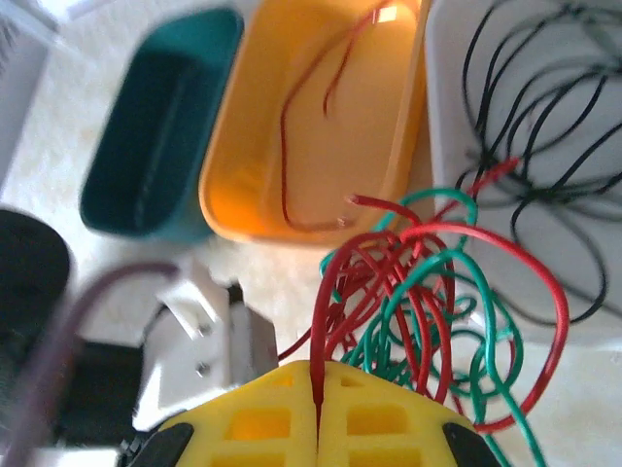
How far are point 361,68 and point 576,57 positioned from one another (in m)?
0.17

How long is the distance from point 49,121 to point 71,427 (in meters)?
0.62

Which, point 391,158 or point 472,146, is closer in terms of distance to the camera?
point 391,158

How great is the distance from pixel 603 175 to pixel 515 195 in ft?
0.16

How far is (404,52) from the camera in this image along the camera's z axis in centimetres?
32.9

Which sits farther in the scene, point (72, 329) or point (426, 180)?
point (426, 180)

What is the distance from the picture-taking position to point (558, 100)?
0.846 ft

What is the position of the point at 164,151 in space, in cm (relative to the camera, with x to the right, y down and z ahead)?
(-17.5, -10.3, 45.4)

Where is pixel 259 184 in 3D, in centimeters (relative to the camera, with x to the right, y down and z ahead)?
(-4.8, -5.0, 35.8)

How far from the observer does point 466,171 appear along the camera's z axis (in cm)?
27.2

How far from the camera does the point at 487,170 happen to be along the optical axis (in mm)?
267

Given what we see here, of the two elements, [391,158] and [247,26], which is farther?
[247,26]

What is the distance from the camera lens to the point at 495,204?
262 mm

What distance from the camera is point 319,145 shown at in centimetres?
34.6

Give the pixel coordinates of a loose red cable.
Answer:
[284, 133]

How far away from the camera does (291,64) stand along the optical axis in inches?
14.98

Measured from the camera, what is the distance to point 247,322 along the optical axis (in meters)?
0.18

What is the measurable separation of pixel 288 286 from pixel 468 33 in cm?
23.5
